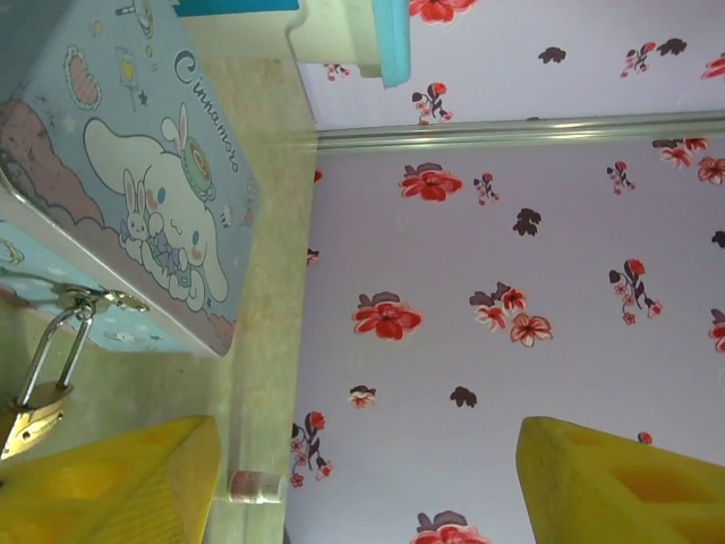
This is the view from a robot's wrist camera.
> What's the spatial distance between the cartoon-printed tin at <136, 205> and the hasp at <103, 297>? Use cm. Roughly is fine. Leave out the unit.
4
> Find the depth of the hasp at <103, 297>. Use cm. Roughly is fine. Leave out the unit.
19
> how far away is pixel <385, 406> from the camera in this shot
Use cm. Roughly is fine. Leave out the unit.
73
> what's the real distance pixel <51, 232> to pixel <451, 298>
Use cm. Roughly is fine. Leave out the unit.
69
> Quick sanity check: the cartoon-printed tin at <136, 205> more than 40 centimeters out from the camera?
No.
